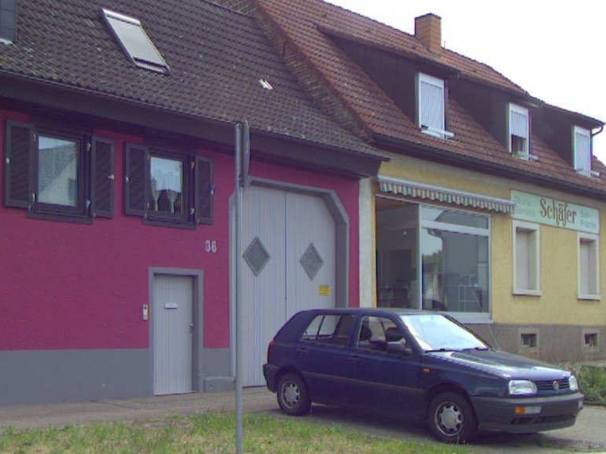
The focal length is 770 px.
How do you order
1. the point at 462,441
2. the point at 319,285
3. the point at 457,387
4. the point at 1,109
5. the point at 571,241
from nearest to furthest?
the point at 462,441 < the point at 457,387 < the point at 1,109 < the point at 319,285 < the point at 571,241

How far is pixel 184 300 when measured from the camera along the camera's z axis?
13041mm

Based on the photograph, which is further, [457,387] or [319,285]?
[319,285]

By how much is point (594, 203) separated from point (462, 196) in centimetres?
734

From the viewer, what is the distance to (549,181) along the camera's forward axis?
22.3 metres

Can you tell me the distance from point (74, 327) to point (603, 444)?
7110mm

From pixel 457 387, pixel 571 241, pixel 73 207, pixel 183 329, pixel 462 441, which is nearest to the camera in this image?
pixel 462 441

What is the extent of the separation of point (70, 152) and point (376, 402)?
19.3 feet

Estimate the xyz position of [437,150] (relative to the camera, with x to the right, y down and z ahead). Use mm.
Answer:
(2947, -1631, 18251)

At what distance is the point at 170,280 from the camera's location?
12852 millimetres

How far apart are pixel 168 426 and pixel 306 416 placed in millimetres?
1978

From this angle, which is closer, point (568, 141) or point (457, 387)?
point (457, 387)

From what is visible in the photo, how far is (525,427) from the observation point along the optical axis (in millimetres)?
9339

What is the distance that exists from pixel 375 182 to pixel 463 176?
331 centimetres

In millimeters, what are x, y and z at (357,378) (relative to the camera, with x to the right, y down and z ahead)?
(652, 1782, 9477)

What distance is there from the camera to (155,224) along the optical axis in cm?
1250

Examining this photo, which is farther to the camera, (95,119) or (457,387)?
(95,119)

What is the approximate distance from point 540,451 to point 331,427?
215 centimetres

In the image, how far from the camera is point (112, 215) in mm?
11909

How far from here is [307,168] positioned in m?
15.4

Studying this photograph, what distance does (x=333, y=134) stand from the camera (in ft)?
50.3

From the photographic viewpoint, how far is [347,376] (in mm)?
9621

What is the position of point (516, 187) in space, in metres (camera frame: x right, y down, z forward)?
(5.41, -0.95, 21.20)
